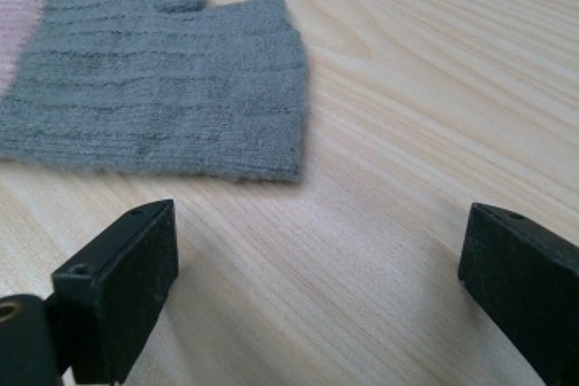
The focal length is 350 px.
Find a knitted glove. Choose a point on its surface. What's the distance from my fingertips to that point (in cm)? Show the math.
Where the fingertips would meet: at (311, 213), depth: about 11.2 cm
Knitted glove: at (155, 89), depth: about 12.5 cm
Forward = object depth - fingertip depth = 12.5 - 11.2 = 1.3 cm
Right of the fingertips: about -5.5 cm
Down from the fingertips: about -4.4 cm
Total distance = sqrt(forward^2 + right^2 + down^2) = sqrt(1.3^2 + (-5.5)^2 + (-4.4)^2) = 7.2 cm
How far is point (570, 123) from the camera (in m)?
0.128
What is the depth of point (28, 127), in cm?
11.4
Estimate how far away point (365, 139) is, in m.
0.125
